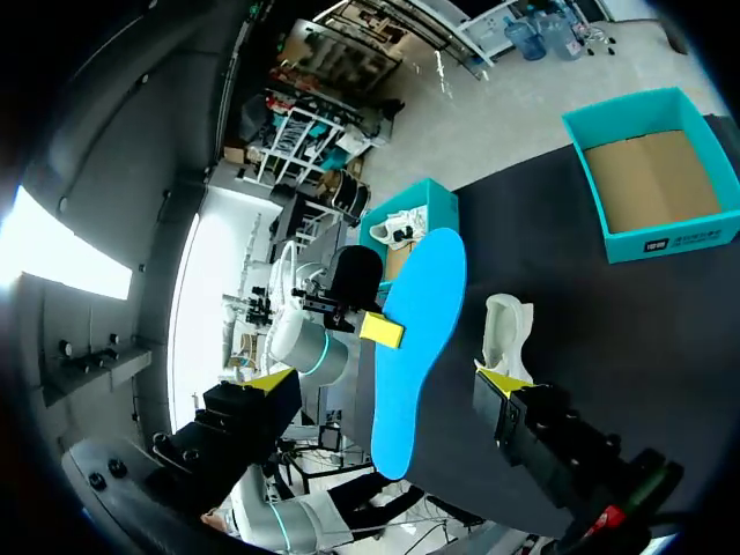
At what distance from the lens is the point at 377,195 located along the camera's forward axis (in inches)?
112.88

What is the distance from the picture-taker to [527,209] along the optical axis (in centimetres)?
52.1

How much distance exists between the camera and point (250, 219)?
425.3 cm

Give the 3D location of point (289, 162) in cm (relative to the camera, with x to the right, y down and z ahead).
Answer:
(-176.4, -218.1, 369.5)

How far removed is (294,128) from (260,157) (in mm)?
1343

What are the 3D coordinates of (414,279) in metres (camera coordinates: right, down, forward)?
(0.024, -0.005, 0.227)

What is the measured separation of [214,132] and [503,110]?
460.8cm

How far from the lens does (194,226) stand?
11.714 feet

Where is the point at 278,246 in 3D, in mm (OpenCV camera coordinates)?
(-2076, -708, 4208)

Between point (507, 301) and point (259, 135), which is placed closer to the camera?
point (507, 301)

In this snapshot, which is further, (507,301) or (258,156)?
(258,156)

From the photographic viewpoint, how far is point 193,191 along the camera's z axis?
352.2 cm

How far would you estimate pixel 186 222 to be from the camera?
345.4 centimetres

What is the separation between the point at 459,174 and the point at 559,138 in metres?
0.900

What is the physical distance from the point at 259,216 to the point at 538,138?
411.9 centimetres

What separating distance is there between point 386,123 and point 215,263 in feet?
12.871

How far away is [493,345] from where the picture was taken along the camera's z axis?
483 mm

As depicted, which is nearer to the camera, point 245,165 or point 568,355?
point 568,355

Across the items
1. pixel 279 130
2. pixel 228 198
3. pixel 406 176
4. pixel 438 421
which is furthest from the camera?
pixel 228 198

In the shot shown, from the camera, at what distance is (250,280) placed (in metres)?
3.761

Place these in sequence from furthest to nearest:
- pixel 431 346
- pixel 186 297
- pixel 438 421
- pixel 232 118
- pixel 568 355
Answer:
1. pixel 186 297
2. pixel 232 118
3. pixel 438 421
4. pixel 568 355
5. pixel 431 346

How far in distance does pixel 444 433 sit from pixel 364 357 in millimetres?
479

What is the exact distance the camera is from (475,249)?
64.1 cm
